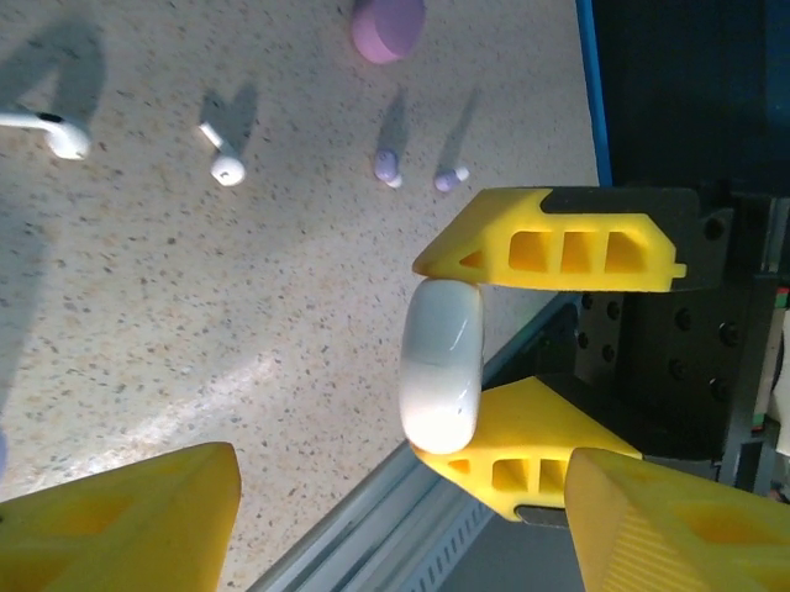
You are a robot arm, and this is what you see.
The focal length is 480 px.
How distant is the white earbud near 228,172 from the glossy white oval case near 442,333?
169 millimeters
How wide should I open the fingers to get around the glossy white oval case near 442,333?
20 millimeters
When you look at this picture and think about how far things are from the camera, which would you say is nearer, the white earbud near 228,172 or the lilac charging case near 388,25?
The white earbud
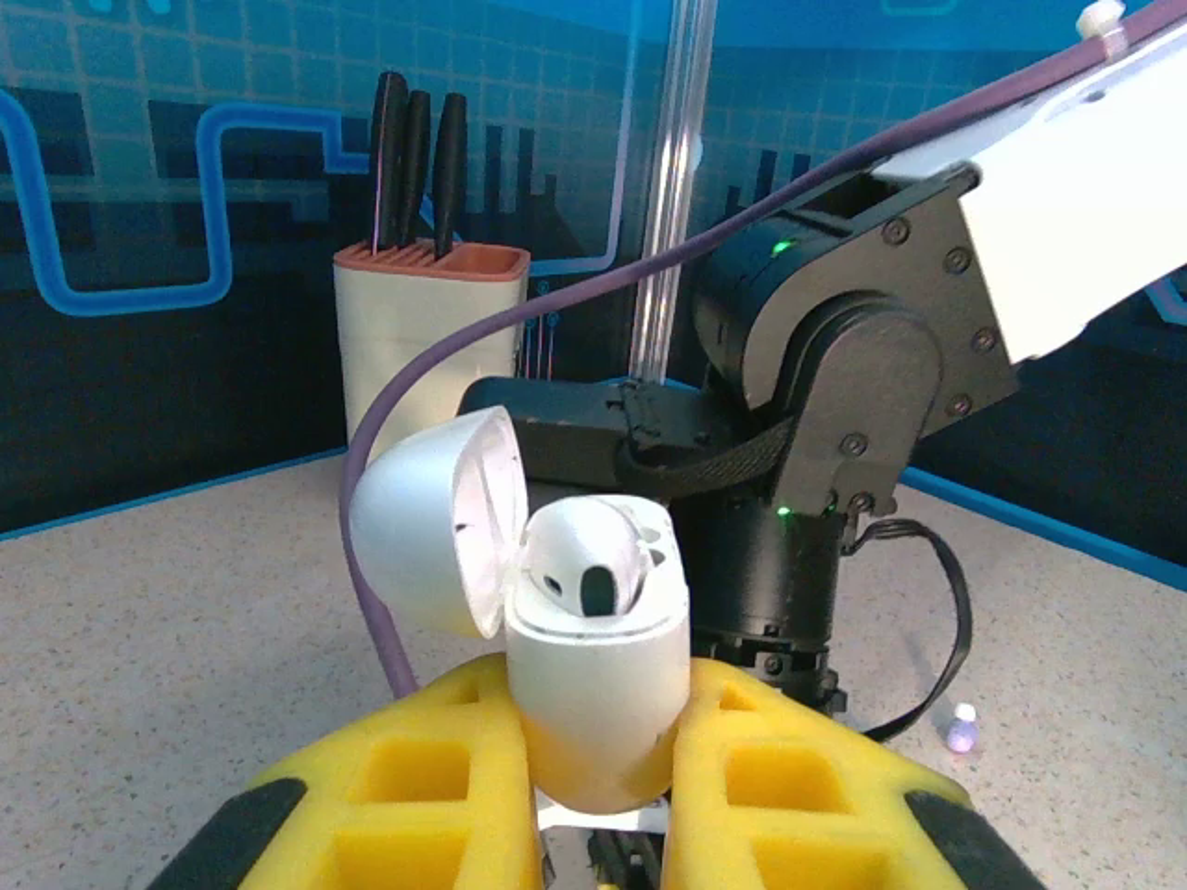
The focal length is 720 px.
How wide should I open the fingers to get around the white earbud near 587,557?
14 millimeters
